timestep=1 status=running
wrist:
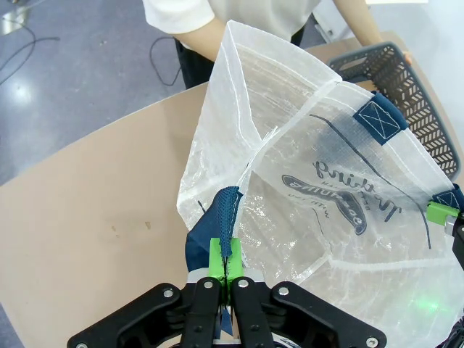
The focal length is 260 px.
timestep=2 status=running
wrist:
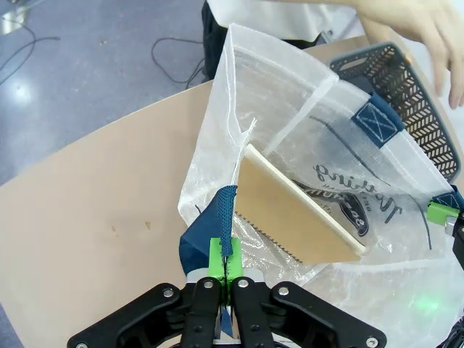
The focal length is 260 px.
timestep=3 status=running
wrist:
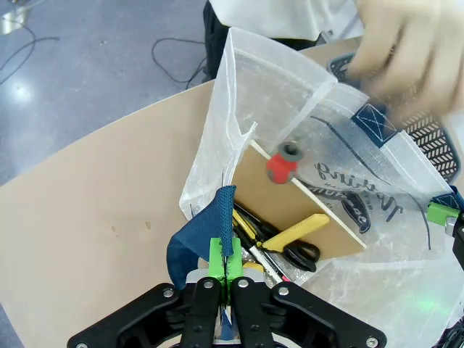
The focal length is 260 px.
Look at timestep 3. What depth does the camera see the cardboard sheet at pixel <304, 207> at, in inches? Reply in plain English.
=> Depth: 12.8 inches.
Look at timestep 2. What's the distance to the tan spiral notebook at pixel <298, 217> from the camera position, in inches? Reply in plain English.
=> 13.1 inches from the camera.
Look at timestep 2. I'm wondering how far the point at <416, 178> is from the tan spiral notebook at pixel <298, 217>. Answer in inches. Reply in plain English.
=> About 6.4 inches.
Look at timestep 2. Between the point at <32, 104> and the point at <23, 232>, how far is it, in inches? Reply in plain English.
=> Around 51.6 inches, point to point.
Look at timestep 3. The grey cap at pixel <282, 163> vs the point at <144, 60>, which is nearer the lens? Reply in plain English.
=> The grey cap at pixel <282, 163> is the nearer one.
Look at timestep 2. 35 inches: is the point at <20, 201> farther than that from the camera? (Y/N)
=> N
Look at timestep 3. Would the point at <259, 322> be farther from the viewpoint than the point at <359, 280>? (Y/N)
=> N
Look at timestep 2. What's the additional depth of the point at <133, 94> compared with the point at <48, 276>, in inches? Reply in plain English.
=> By about 38.0 inches.
